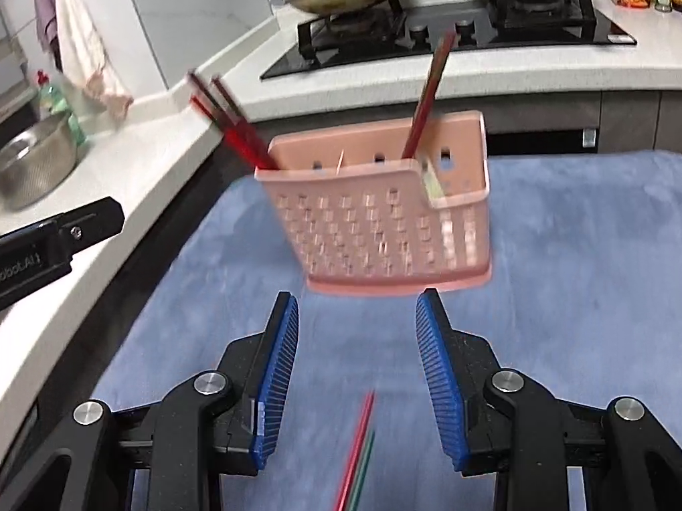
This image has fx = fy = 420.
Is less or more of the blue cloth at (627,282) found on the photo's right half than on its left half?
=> more
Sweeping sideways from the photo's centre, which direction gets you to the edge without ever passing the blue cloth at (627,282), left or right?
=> left
